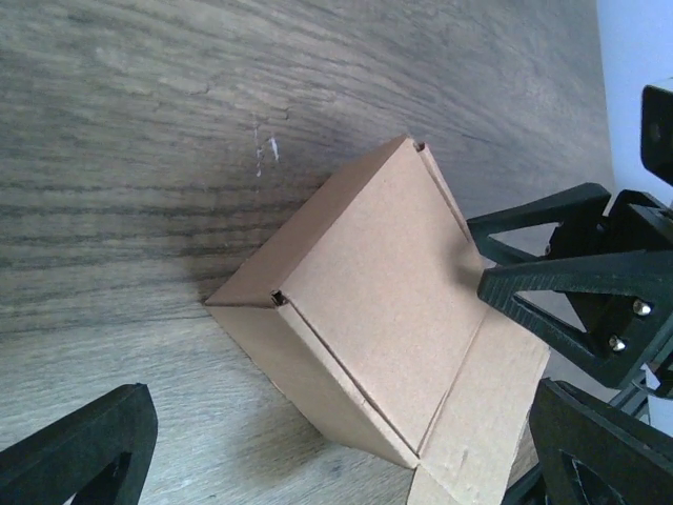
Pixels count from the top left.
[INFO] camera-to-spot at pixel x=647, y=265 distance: 17 cm.
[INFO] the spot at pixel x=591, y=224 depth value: 23 cm.
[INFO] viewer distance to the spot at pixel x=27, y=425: 14 cm.
